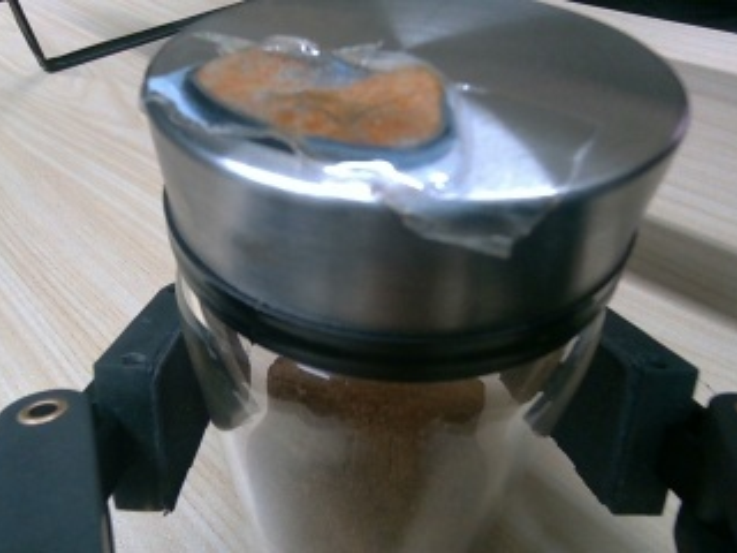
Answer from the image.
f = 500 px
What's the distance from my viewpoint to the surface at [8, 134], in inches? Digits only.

10.8

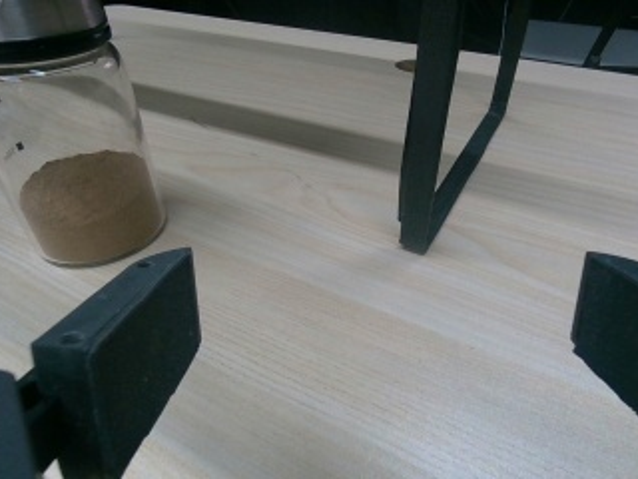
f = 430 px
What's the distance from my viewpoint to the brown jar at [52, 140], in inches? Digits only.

4.9

